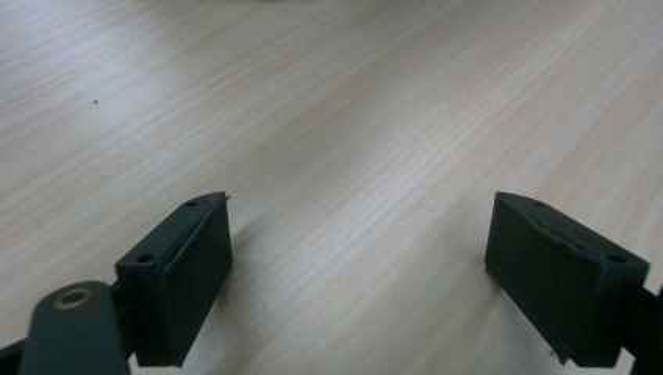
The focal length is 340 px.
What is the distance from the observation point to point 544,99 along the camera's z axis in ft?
0.468

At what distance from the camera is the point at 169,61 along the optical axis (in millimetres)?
150

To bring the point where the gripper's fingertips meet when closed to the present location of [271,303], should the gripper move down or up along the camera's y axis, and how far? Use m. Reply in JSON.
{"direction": "down", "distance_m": 0.027}

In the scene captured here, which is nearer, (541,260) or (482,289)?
(541,260)

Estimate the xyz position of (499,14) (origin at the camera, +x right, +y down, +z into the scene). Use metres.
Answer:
(0.085, -0.088, 0.170)

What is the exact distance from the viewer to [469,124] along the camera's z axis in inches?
5.34

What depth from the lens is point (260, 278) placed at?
10.5 centimetres

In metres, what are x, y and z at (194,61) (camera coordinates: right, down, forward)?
(-0.061, -0.056, 0.150)

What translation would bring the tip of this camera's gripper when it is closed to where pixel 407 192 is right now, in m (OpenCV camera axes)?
(0.017, -0.006, 0.007)

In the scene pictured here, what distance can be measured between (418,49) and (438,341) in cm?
12.4

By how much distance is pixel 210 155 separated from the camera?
127mm

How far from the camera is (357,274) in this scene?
0.107 metres

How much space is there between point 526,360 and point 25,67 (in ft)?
0.719

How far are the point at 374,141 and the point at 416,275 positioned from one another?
5.2 cm

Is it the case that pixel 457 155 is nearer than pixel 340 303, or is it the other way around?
pixel 340 303

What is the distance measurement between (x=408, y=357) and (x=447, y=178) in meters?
0.062

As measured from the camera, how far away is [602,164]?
127 millimetres

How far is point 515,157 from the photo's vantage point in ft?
0.421

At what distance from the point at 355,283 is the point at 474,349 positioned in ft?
0.126

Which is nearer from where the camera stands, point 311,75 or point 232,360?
point 232,360

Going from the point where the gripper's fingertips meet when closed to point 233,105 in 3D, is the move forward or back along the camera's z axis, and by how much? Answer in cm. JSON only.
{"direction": "forward", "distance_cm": 2.5}

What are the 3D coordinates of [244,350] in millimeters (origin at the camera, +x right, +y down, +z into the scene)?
(-25, 46, 96)

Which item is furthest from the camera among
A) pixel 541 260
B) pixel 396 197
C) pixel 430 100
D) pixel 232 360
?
pixel 430 100

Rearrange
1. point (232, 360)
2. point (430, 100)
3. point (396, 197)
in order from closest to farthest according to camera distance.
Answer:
point (232, 360) → point (396, 197) → point (430, 100)

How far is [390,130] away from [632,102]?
10.6 cm

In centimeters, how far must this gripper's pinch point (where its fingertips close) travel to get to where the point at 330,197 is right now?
1.2

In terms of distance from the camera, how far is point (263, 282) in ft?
0.344
